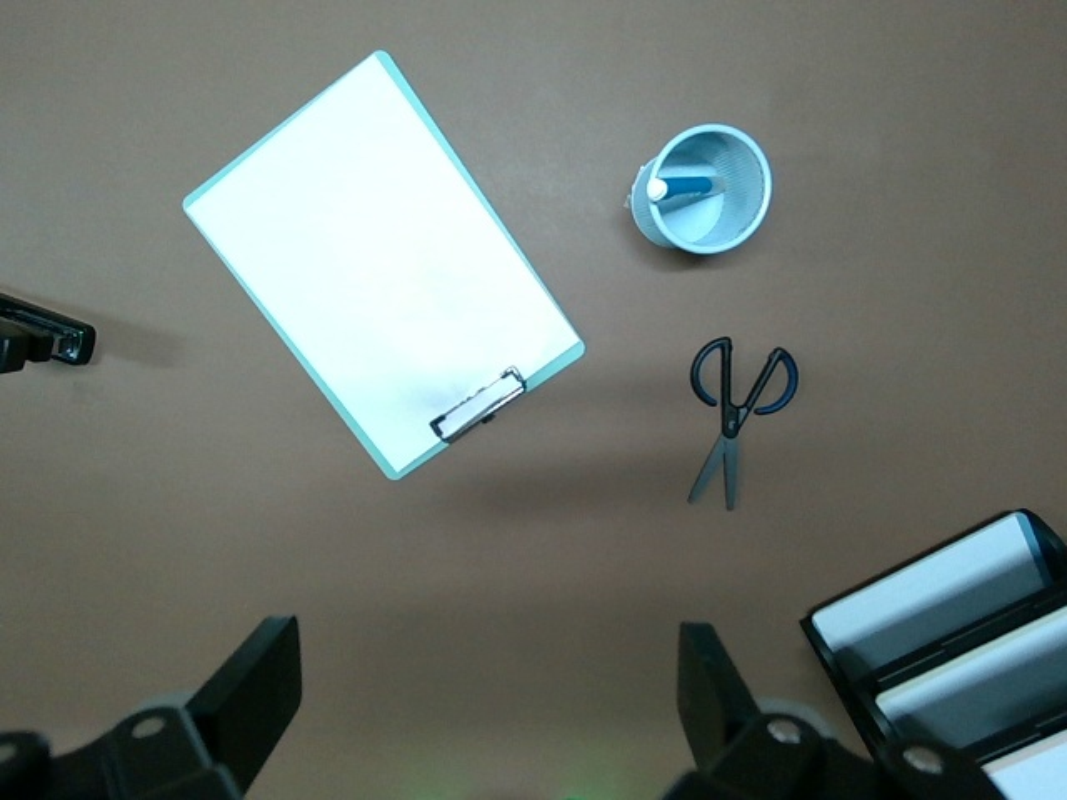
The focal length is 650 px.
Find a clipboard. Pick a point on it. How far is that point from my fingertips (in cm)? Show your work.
Where the fingertips would meet: at (495, 638), depth ≈ 16.4 cm
Clipboard: at (354, 225), depth ≈ 56.4 cm
Forward = object depth - fingertip depth = 56.4 - 16.4 = 40.0 cm
Right of the fingertips ≈ -15.0 cm
Down from the fingertips ≈ -21.5 cm
Straight-line distance = √(forward² + right² + down²) = √(40.0² + (-15.0)² + (-21.5)²) = 47.8 cm
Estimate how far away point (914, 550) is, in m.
0.623
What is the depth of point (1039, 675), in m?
0.515
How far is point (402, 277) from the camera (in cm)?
57.2
